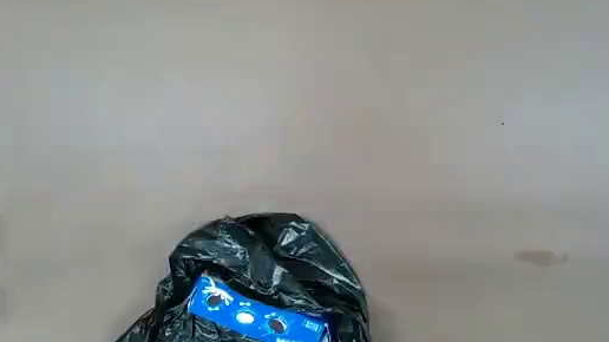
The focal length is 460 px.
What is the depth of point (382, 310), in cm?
64.9
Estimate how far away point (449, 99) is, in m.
0.616
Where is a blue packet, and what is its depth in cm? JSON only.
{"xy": [298, 334], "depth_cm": 58.8}
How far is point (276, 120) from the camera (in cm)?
62.2
